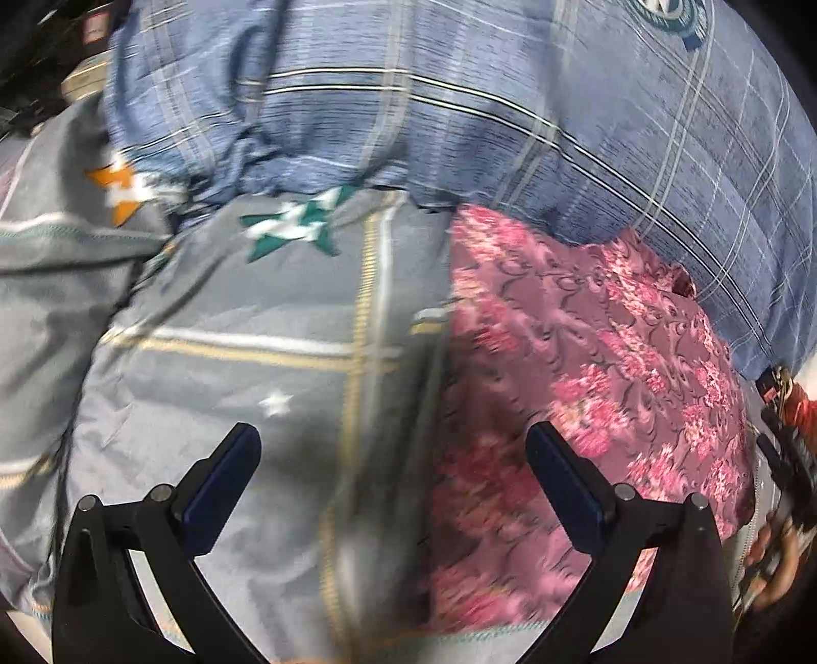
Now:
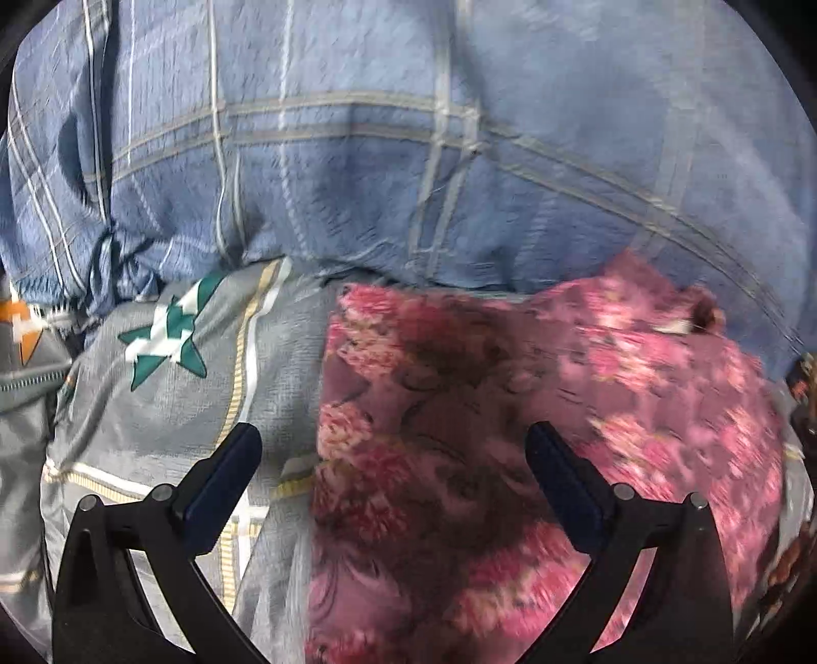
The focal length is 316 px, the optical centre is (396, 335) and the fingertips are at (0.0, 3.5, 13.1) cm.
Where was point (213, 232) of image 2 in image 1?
[360, 154]
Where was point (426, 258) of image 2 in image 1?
[503, 208]
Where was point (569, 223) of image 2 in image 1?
[596, 202]
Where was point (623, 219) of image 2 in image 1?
[630, 206]
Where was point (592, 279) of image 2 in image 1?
[607, 243]
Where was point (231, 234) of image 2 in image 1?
[376, 158]
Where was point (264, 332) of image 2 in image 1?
[396, 229]
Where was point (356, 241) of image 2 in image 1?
[466, 185]
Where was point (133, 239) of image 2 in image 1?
[268, 145]
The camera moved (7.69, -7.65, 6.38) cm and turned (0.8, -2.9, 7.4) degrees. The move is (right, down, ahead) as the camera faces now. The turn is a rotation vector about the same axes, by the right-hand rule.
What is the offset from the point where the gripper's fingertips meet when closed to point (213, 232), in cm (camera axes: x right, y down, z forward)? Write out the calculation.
In image 1: (360, 154)
Lens distortion: too large to triangulate
Estimated depth ≈ 17.0 cm
Right of the camera ≈ -11.7 cm
Down from the camera ≈ -6.6 cm
Offset = (right, down, depth) - fingertips = (-11.7, -6.6, 17.0) - (0.0, 3.5, 13.1) = (-11.7, -10.1, 3.9) cm
Would closing now pinch that exact spot? no
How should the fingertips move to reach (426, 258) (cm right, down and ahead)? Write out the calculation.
In image 1: (503, 208)
Lens distortion: too large to triangulate
Estimated depth ≈ 18.0 cm
Right of the camera = (x - centre x) · depth / focal length = (426 - 396) · 18.0 / 316 = 1.7 cm
Down from the camera = (y - centre y) · depth / focal length = (258 - 335) · 18.0 / 316 = -4.4 cm
Offset = (right, down, depth) - fingertips = (1.7, -4.4, 18.0) - (0.0, 3.5, 13.1) = (1.7, -7.9, 4.9) cm
Would closing now pinch that exact spot? no
